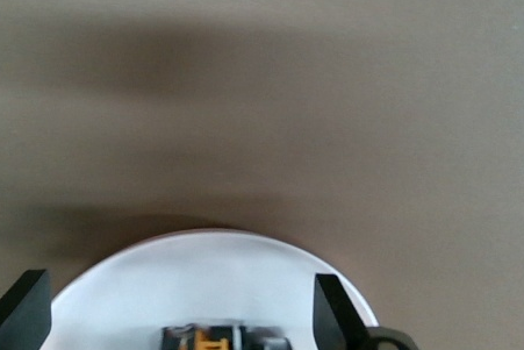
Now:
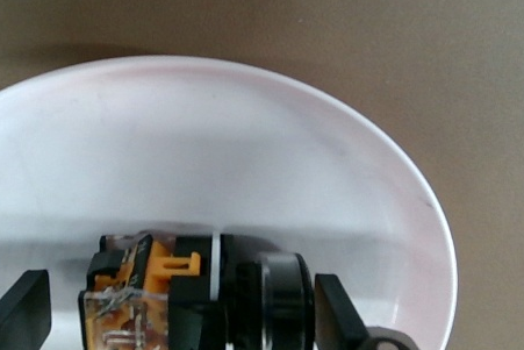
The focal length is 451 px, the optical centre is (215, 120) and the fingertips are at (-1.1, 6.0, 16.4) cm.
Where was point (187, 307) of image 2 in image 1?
out of view
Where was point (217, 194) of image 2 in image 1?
[234, 299]
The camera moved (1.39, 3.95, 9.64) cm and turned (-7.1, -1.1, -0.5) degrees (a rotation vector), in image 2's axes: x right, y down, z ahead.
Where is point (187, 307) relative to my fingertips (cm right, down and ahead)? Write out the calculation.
Match in image 1: out of view, so can't triangulate
Estimated depth ≈ 12.3 cm
Right of the camera = (x − centre x) × depth ÷ focal length = (187 − 215) × 12.3 ÷ 451 = -0.8 cm
Down from the camera = (y − centre y) × depth ÷ focal length = (307 − 120) × 12.3 ÷ 451 = 5.1 cm
Offset = (right, down, depth) − fingertips = (-0.8, 5.1, 12.3) − (-1.1, 6.0, 16.4) = (0.3, -0.9, -4.1) cm
If I closed now, would that point be between the fingertips? maybe
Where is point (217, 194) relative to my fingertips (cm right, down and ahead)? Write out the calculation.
Match in image 1: (234, 299)
Lens distortion: small
Without the rotation = (234, 299) rotated by (7.1, 1.1, 0.5) degrees = (240, 237)
Disparity in y = 237 − 194 = 43 px
Pixels from centre = 237 − 120 = 117 px
Depth = (focal length × move down − pixels from centre × move ahead) ÷ disparity = (451 × 3.95 − 117 × 9.64) ÷ 43 = (1781.45 − 1127.88) ÷ 43 = 653.57 ÷ 43 = 15.2 cm
Right of the camera = (x − centre x) × depth ÷ focal length = (217 − 215) × 15.2 ÷ 451 = 0.1 cm
Down from the camera = (y − centre y) × depth ÷ focal length = (194 − 120) × 15.2 ÷ 451 = 2.5 cm
Offset = (right, down, depth) − fingertips = (0.1, 2.5, 15.2) − (-1.1, 6.0, 16.4) = (1.2, -3.5, -1.2) cm
If I closed now, would that point be between the fingertips? no
